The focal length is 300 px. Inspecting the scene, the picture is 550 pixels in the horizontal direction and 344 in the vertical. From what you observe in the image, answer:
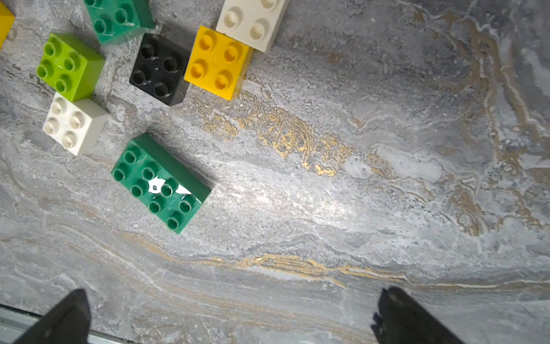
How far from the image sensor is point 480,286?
214 mm

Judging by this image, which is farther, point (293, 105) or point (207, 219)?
point (207, 219)

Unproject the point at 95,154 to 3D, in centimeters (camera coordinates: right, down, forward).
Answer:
(-14.0, -1.3, 21.9)

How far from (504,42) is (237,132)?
0.510 ft

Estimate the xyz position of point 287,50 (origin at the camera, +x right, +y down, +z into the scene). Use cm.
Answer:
(0.7, -7.1, 18.1)

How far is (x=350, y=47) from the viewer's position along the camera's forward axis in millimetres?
176

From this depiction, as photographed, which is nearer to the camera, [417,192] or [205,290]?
[417,192]

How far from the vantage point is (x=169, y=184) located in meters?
0.195

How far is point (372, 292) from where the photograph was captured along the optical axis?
22.6 centimetres

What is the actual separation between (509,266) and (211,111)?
206 millimetres

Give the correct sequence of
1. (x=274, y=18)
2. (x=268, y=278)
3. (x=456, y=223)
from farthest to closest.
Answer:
(x=268, y=278) → (x=456, y=223) → (x=274, y=18)

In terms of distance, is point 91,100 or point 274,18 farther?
point 91,100

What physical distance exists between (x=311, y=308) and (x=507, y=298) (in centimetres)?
12.1

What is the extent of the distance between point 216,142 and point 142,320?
17.0cm

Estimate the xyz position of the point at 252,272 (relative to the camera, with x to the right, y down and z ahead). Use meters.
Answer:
(-0.019, 0.069, 0.234)

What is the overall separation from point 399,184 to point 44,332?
0.611 feet

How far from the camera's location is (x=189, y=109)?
20.0cm

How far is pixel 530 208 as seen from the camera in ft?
0.639

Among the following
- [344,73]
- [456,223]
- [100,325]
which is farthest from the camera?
[100,325]

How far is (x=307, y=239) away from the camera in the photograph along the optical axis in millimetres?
219

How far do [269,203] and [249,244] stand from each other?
0.035 metres

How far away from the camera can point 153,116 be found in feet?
0.670

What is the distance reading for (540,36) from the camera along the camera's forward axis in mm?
165
